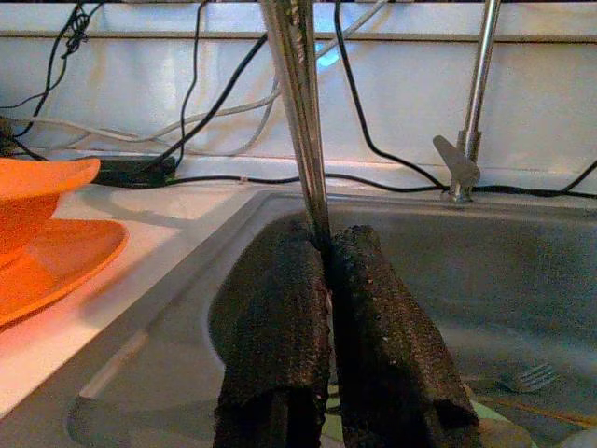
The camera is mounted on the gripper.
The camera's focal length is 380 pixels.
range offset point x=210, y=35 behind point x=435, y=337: 43 cm
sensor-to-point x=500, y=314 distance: 46 cm
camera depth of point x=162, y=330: 18 cm
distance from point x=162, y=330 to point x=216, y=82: 41 cm
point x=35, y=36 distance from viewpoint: 53 cm
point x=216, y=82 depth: 51 cm
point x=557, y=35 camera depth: 44 cm
